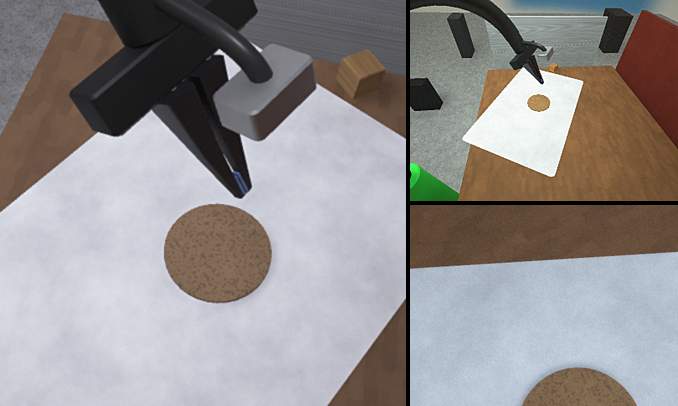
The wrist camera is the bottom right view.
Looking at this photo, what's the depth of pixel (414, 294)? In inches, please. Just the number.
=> 10.1
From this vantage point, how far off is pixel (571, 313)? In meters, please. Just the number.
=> 0.233
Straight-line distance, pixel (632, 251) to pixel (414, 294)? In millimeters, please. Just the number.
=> 220
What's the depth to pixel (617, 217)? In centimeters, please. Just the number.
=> 26.6
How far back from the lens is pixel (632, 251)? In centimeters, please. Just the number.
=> 25.0
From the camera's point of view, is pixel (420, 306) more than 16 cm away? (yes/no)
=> Yes.
